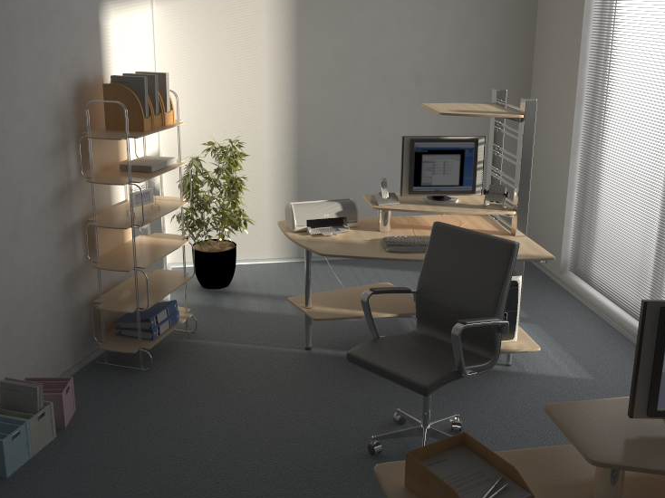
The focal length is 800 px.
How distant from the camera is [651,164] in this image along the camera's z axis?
198 inches

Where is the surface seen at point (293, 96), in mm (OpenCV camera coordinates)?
(-301, -1195, 6255)

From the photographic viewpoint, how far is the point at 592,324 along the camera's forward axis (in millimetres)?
5444

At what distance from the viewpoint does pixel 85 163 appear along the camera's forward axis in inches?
182

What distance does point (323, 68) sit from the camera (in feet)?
20.4

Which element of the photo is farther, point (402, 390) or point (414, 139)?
point (414, 139)

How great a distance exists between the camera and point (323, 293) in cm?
518

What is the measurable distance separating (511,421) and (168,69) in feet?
11.9

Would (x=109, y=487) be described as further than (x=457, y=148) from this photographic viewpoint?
No

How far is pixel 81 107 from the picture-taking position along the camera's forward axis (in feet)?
14.9

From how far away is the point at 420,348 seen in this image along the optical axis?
383 cm

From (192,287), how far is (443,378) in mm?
2978

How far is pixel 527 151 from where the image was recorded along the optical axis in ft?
15.5

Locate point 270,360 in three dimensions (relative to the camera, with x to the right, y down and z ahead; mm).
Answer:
(-374, 674, 4885)

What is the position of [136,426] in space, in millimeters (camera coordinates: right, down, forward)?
(-1001, 903, 4162)

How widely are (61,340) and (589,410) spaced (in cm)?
312

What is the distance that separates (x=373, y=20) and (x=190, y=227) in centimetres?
213

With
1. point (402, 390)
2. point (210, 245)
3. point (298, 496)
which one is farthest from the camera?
point (210, 245)

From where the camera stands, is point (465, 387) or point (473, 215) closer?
point (465, 387)

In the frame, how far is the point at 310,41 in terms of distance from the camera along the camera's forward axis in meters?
6.14

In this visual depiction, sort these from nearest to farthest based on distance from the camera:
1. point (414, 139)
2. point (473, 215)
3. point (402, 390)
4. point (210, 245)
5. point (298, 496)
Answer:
point (298, 496)
point (402, 390)
point (414, 139)
point (473, 215)
point (210, 245)

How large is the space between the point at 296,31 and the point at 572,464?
4391mm

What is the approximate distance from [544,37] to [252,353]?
3.43 m
